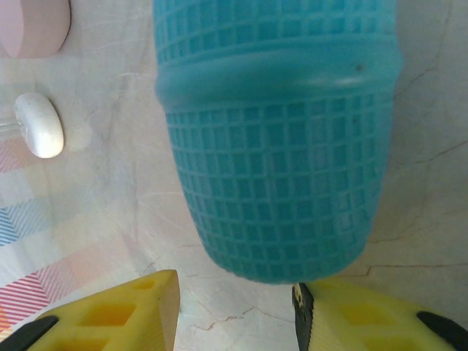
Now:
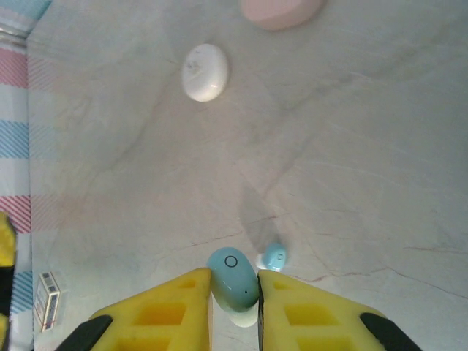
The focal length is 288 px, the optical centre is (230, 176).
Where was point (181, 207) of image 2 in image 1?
[101, 265]
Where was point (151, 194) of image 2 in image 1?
[82, 256]
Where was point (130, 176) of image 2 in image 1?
[65, 242]
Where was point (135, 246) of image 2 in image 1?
hidden
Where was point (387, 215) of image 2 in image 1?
hidden
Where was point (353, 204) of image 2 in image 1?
[195, 235]
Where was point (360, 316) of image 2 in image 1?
on the gripper
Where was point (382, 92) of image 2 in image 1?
[153, 87]
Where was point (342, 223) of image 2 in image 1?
[197, 260]
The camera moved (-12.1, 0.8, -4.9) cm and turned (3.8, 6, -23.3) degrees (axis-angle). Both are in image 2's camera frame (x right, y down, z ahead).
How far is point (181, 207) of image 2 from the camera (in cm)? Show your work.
Match in image 1: (101, 265)
Lens distortion: small
With the camera's turn undone = (101, 265) rotated by (-3.8, -6, 23.3) degrees = (30, 222)
Disparity in x = 30 − 181 = -151 px
Pixels from centre = 30 − 230 = -200 px
Depth = (focal length × move right − pixels from centre × move ahead) / disparity = (288 × (-12.1) − (-200) × (-4.9)) / (-151) = (-3484.8 − 980) / (-151) = -4464.8 / (-151) = 29.6 cm
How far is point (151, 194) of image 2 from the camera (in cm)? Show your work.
Match in image 1: (82, 256)
Lens distortion: small
With the camera's turn undone = (82, 256) rotated by (-3.8, -6, 23.3) degrees = (14, 205)
Disparity in x = 14 − 151 = -137 px
Pixels from centre = 14 − 230 = -216 px
Depth = (focal length × move right − pixels from centre × move ahead) / disparity = (288 × (-12.1) − (-216) × (-4.9)) / (-137) = (-3484.8 − 1058.4) / (-137) = -4543.2 / (-137) = 33.2 cm
